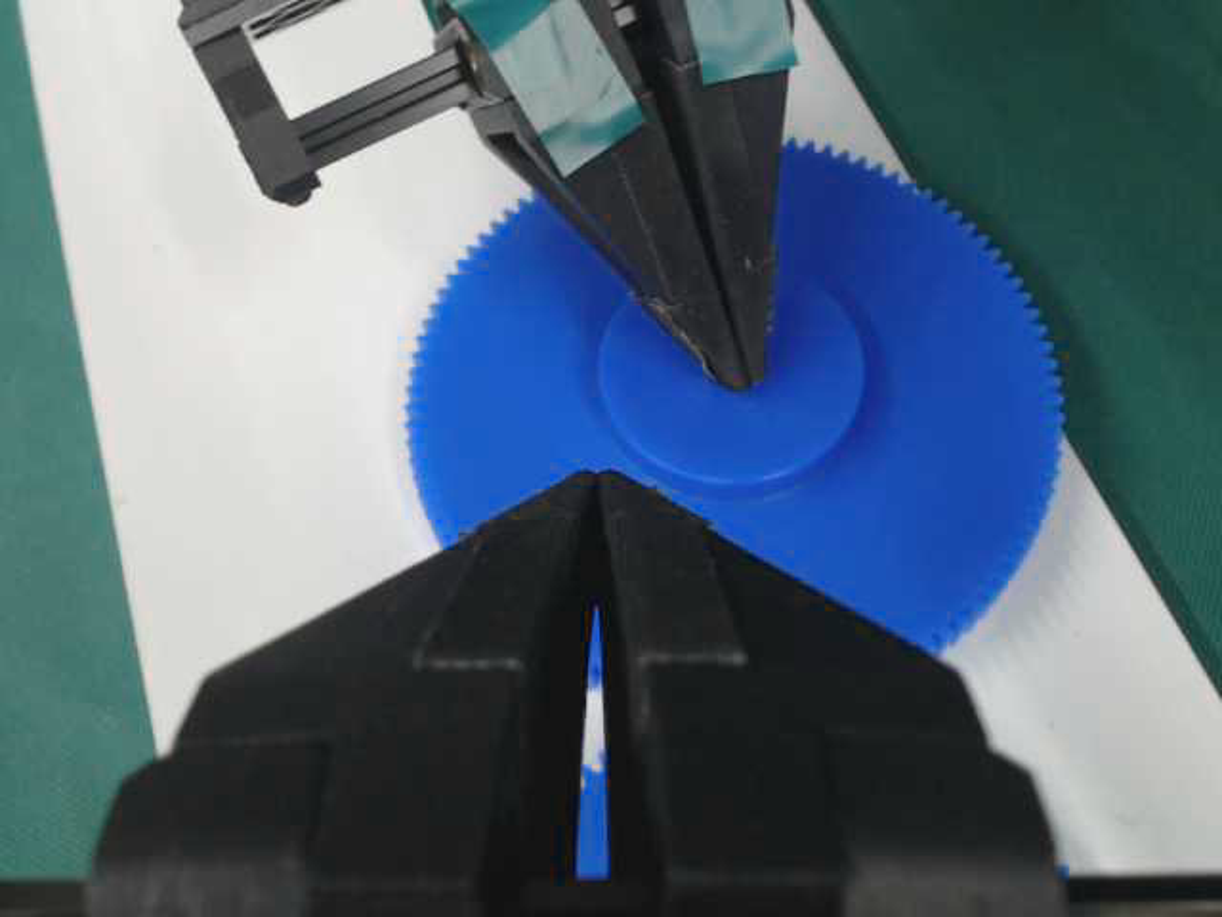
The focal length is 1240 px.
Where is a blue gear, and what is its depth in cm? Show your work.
Position in the image: (884, 469)
Edges: (438, 303), (1059, 440)
Size in the image = sqrt((1059 - 438)^2 + (440 - 303)^2) = 636 px
Real size: about 14.9 cm
Distance = focal length * real size / size in the image = 1240 * 14.9 / 636 = 29.1 cm
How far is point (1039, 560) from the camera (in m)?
0.286
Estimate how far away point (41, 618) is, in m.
0.322
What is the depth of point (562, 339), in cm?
30.0
